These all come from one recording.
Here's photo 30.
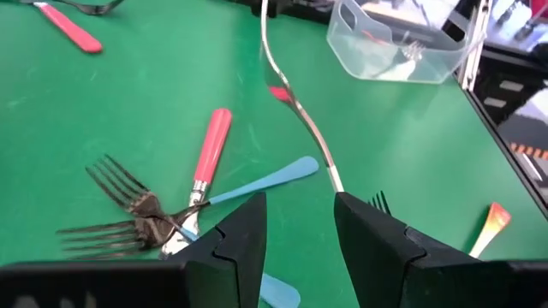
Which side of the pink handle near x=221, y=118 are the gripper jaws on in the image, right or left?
right

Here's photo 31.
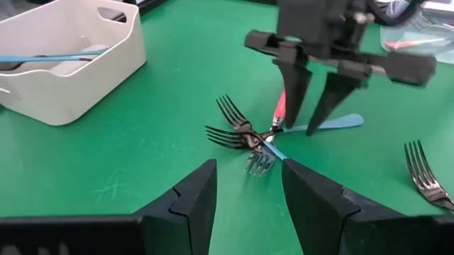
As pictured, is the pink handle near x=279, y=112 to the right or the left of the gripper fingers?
right

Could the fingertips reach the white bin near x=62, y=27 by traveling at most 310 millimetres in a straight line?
no

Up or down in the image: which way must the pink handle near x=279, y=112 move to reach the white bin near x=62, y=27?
up

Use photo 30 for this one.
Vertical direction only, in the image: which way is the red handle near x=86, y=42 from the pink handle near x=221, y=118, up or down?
up

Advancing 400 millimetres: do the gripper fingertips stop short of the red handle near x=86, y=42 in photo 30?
no

